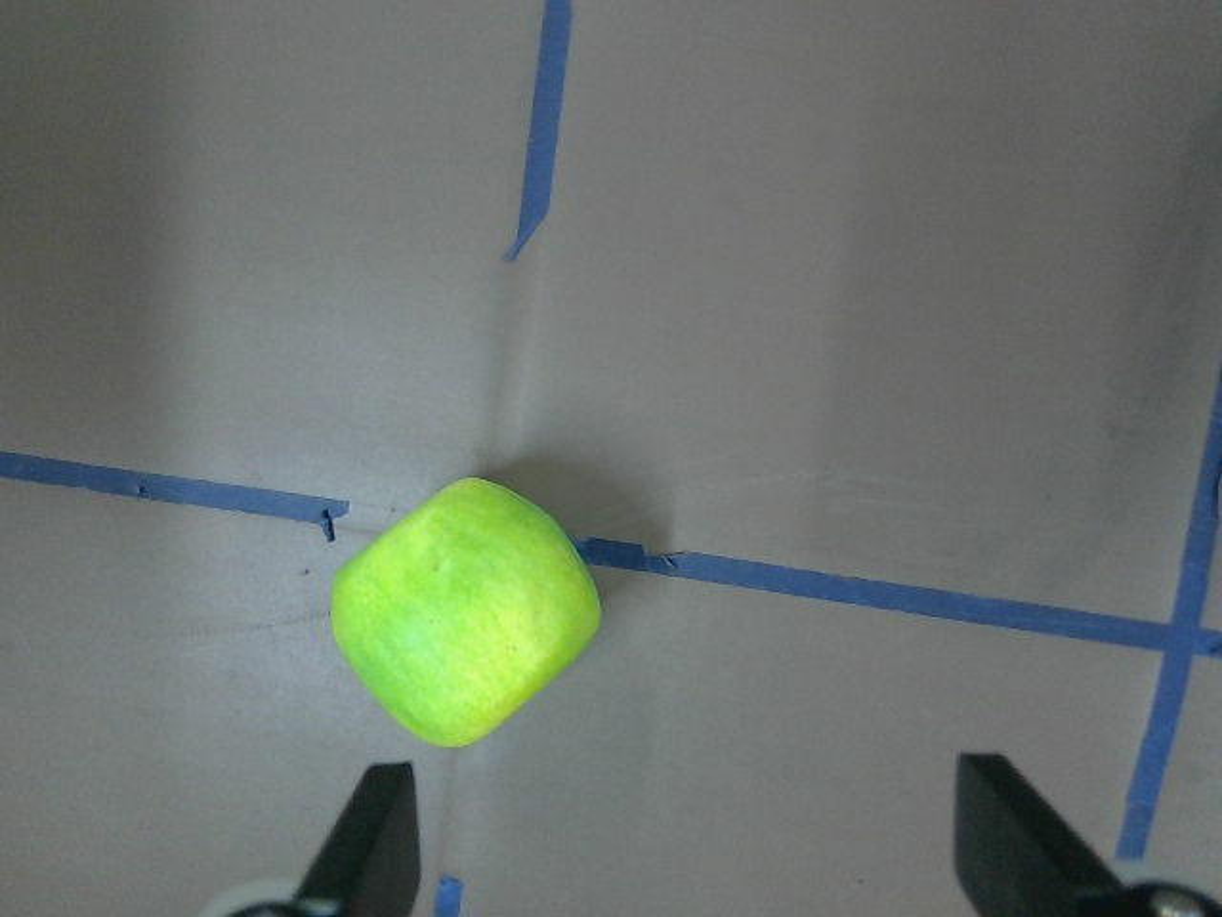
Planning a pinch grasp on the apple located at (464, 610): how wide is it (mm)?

Roughly 76 millimetres.

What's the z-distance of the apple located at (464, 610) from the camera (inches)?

10.2 inches, roughly.

